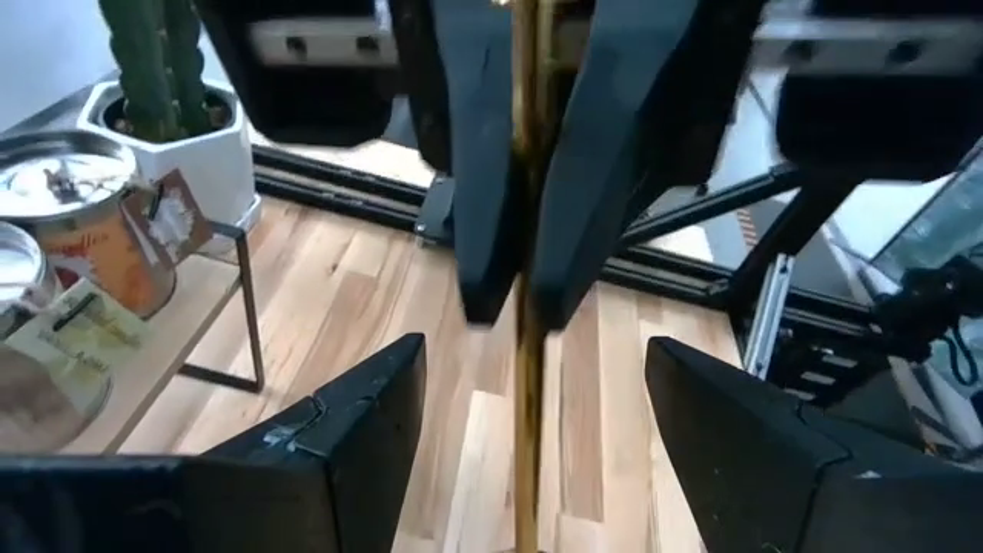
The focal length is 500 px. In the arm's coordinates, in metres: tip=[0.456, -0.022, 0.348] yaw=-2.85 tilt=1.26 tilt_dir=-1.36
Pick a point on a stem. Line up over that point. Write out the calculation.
Stem: at (530, 323)
Going straight down, the gripper lands at: (540, 367)
Offset right in the image ~ -0.014 m
Offset up in the image ~ -0.024 m, after correcting for the viewing angle (in raw pixels, the point is above the landing spot)
Image right, in the arm's axes = (cos(yaw), sin(yaw)) = (cos(-2.85), sin(-2.85)) = (-0.958, -0.287)
Image up, in the arm's axes = (-sin(yaw), cos(yaw)) = (0.287, -0.958)
Move = offset right * image right + offset up * image up = -0.014 * (-0.958, -0.287) + (-0.024) * (0.287, -0.958) = (0.007, 0.027) m
Goal = tip + move = (0.456, -0.022) + (0.007, 0.027) = (0.463, 0.005) m
Length of the move = sqrt(0.007**2 + 0.027**2) = 0.028 m
Lined up to begin with (within 0.02 m)? 0.028 >= 0.02, so no
